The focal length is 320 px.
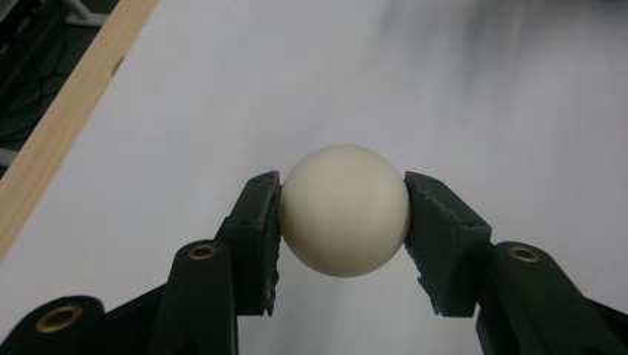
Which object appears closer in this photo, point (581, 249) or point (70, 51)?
point (581, 249)

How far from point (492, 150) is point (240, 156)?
0.218 metres

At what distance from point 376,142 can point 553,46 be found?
0.179 metres

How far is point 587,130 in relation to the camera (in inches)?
9.79

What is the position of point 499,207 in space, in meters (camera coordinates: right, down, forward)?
(0.139, 0.023, 0.240)

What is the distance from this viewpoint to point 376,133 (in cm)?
28.5

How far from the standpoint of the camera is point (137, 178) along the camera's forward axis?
1.044 ft

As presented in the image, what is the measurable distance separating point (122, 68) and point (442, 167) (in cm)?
37.9

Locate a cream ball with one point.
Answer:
(344,209)

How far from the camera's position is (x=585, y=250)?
0.219 m

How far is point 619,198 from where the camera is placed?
22.7 cm

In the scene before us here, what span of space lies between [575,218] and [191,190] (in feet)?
1.017

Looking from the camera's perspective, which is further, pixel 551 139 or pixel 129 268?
pixel 129 268

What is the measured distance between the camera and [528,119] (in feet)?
0.859

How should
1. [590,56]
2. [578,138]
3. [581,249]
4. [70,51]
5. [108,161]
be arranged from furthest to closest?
[70,51]
[108,161]
[590,56]
[578,138]
[581,249]

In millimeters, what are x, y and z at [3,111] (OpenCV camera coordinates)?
(-1399, -298, 1440)

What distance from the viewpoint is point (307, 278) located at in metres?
0.248

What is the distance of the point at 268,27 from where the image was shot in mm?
365
